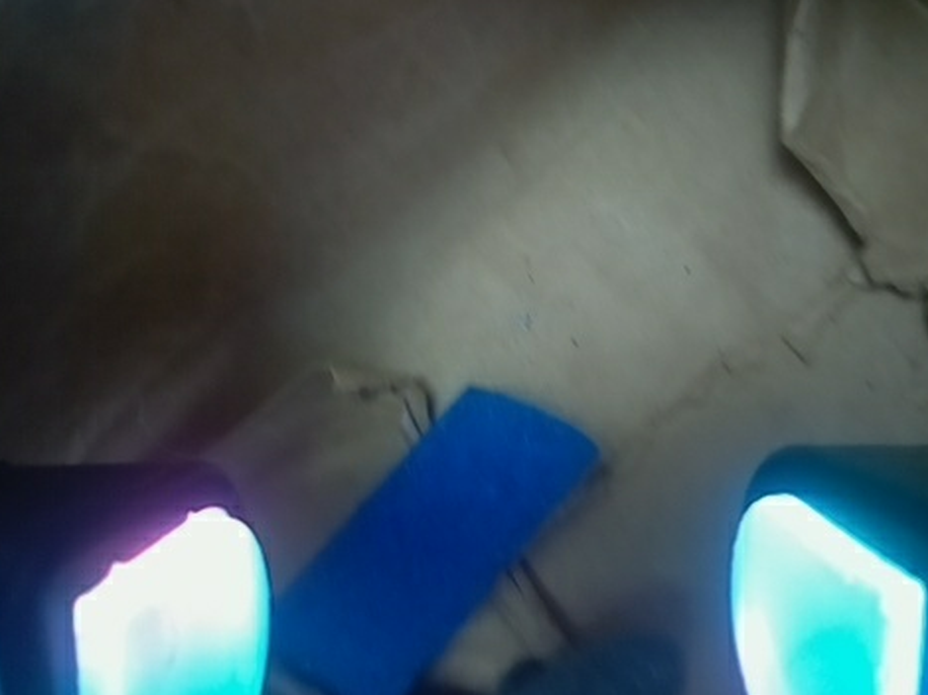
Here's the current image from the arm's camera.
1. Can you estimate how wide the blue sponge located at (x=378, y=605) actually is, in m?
Probably around 0.029m.
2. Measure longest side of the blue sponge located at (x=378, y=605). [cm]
About 6.9cm.
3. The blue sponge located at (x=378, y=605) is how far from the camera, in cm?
12.3cm or so.
